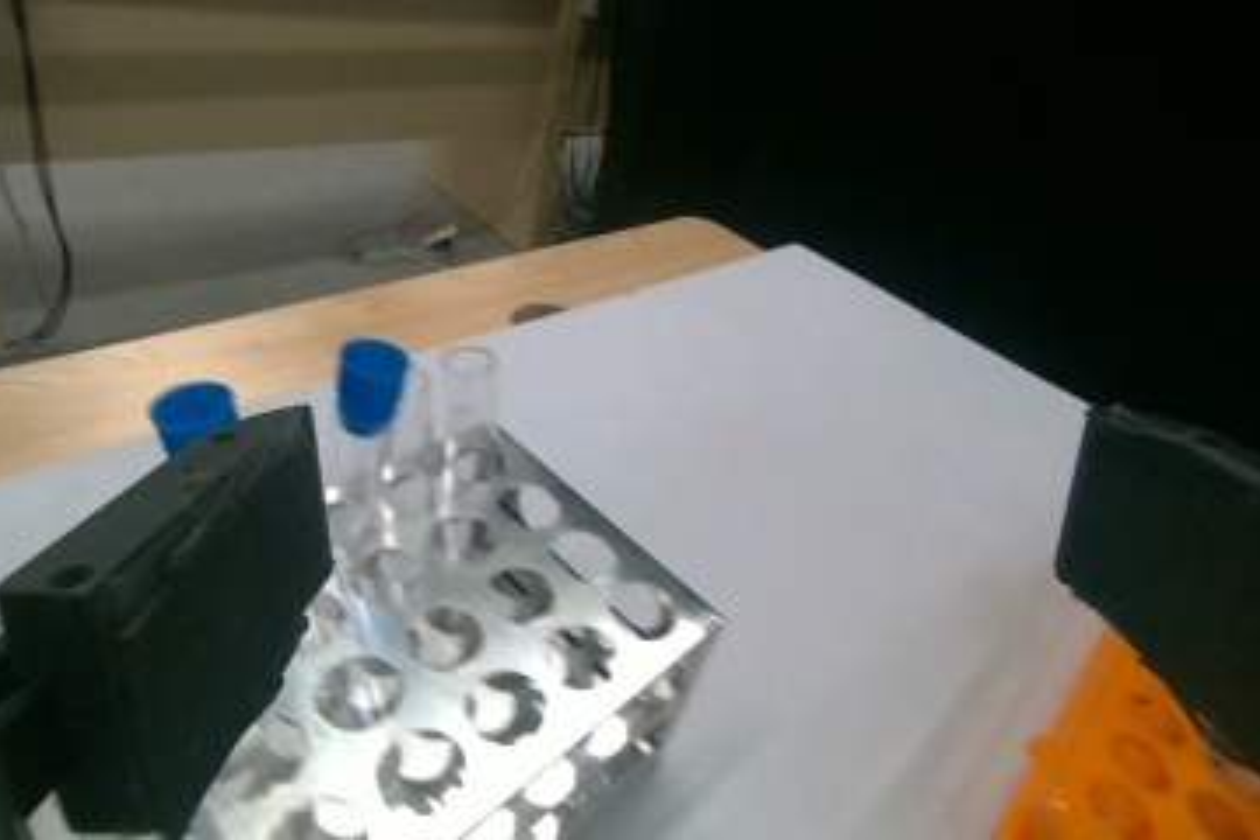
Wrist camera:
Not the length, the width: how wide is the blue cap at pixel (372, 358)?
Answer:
0.014 metres.
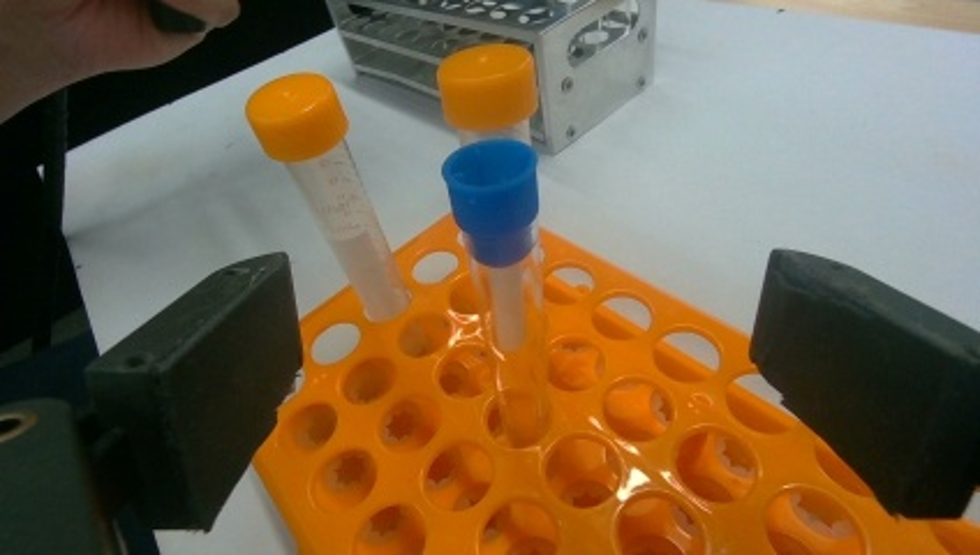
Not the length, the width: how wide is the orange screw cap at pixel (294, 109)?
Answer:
0.019 metres.
